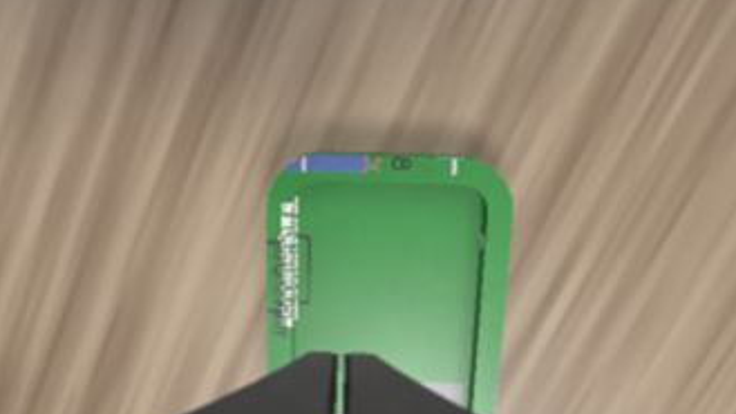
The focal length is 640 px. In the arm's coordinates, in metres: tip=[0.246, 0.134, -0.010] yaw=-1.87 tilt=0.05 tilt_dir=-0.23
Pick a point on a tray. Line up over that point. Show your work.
Tray: at (392, 269)
Going straight down, the gripper lands at: (344, 283)
Gap right in the image ~ 0.013 m
Gap up in the image ~ 0.004 m
Image right, in the arm's axes = (cos(yaw), sin(yaw)) = (cos(-1.87), sin(-1.87)) = (-0.295, -0.956)
Image up, in the arm's axes = (-sin(yaw), cos(yaw)) = (0.956, -0.295)
Move = gap right * image right + gap up * image up = 0.013 * (-0.295, -0.956) + 0.004 * (0.956, -0.295) = (0.000, -0.014) m
New position = tip + move = (0.246, 0.134) + (0.000, -0.014) = (0.246, 0.120) m
Distance to move = sqrt(0.000**2 + (-0.014)**2) = 0.014 m
Lined up already (within 0.02 m)? 0.014 < 0.02, so yes
